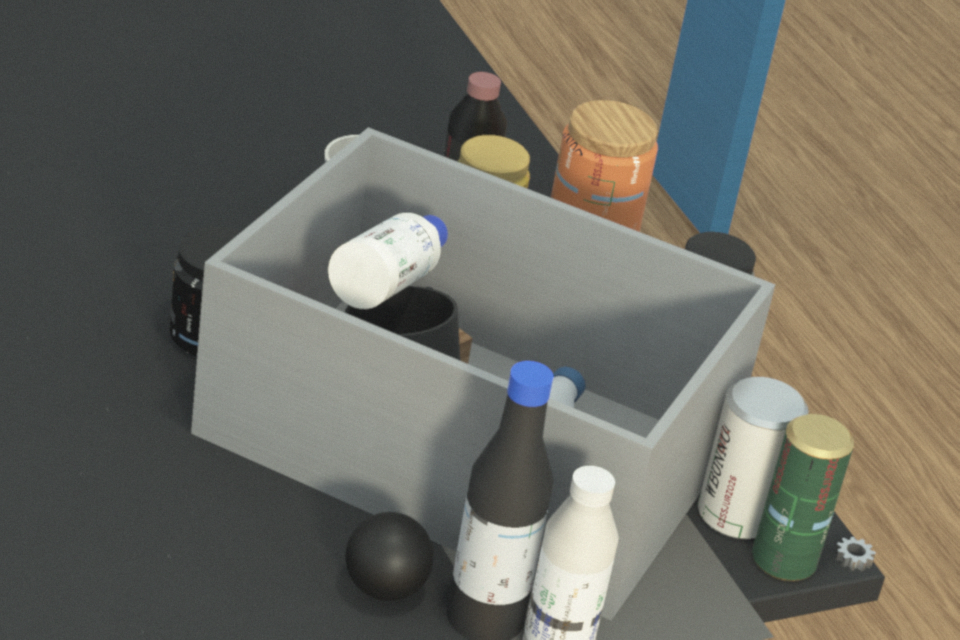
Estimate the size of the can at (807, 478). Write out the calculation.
True span ≈ 13.9 cm
Endpoints: (777, 578), (826, 416)
Apparent span = √((826 − 777)² + (578 − 416)²) = 169 px
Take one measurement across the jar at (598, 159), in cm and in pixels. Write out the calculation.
True span ≈ 8.7 cm
Endpoints: (560, 151), (652, 172)
Apparent span = √((652 − 560)² + (172 − 151)²) = 94 px
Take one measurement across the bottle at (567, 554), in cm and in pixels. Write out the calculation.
True span ≈ 5.2 cm
Endpoints: (541, 549), (612, 564)
Apparent span = √((612 − 541)² + (564 − 549)²) = 73 px
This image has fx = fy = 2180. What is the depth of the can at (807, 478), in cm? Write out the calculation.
Depth = focal length × true span ÷ apparent span = 2180 × 13.9 ÷ 169 = 179.3 cm
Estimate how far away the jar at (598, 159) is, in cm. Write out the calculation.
Depth = focal length × true span ÷ apparent span = 2180 × 8.7 ÷ 94 = 201.8 cm
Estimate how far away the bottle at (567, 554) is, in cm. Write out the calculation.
Depth = focal length × true span ÷ apparent span = 2180 × 5.2 ÷ 73 = 155.3 cm
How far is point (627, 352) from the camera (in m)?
1.858
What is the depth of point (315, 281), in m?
1.877
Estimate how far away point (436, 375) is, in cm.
162.9
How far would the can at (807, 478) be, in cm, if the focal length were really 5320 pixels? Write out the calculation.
Depth = focal length × true span ÷ apparent span = 5320 × 13.9 ÷ 169 = 437.6 cm
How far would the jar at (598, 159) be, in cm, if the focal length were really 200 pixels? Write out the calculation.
Depth = focal length × true span ÷ apparent span = 200 × 8.7 ÷ 94 = 18.5 cm
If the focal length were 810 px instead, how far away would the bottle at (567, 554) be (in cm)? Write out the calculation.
Depth = focal length × true span ÷ apparent span = 810 × 5.2 ÷ 73 = 57.7 cm
